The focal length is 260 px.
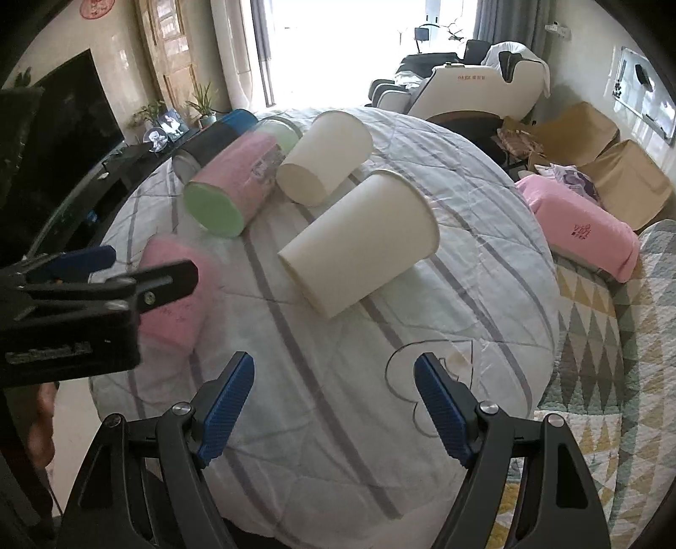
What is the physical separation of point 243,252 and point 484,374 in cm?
20.6

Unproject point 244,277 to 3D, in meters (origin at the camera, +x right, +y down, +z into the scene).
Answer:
(-0.069, -0.009, 0.194)

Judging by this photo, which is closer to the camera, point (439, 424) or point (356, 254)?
point (439, 424)

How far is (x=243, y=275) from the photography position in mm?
194

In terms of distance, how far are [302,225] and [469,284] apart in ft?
0.482

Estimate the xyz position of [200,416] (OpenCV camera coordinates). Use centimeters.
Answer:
(-4.2, 4.0, 6.8)

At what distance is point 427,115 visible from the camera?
1250 millimetres

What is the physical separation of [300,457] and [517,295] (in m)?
0.200

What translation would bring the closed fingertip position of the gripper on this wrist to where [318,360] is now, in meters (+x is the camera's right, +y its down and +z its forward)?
(-0.010, 0.008, 0.029)

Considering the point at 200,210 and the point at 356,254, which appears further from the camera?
the point at 200,210

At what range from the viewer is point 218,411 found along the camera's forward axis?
0.075m

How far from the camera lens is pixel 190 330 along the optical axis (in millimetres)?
150

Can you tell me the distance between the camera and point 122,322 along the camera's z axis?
6.4 cm

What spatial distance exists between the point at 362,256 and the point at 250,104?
267.4cm

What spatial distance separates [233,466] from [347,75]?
11.270 ft

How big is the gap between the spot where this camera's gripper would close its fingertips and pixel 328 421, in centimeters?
4.1

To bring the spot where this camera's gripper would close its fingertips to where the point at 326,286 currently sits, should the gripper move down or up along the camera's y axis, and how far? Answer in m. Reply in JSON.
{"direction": "up", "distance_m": 0.038}

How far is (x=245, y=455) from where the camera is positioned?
4.93 inches

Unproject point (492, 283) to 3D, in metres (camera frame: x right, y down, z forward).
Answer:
(0.128, -0.005, 0.183)

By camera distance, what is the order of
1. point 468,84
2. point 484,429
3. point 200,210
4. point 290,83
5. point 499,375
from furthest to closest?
point 290,83, point 468,84, point 200,210, point 499,375, point 484,429

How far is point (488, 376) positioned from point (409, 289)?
0.085m

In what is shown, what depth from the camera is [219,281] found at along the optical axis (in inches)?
7.60

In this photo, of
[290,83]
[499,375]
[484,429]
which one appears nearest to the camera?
[484,429]

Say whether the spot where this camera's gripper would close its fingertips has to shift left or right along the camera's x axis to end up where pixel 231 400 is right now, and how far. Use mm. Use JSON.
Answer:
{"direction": "left", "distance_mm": 39}

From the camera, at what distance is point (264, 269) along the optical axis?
7.75 inches

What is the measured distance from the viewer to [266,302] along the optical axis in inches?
7.14
